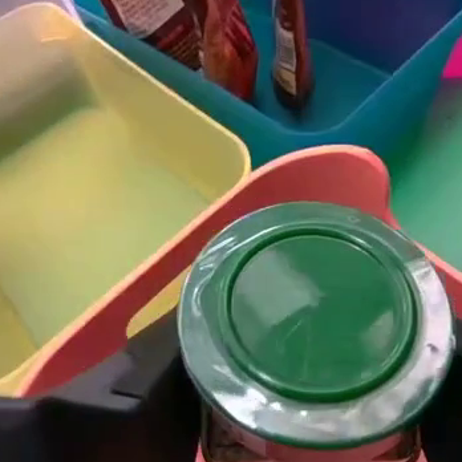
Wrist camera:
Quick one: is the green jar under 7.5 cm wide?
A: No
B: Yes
B
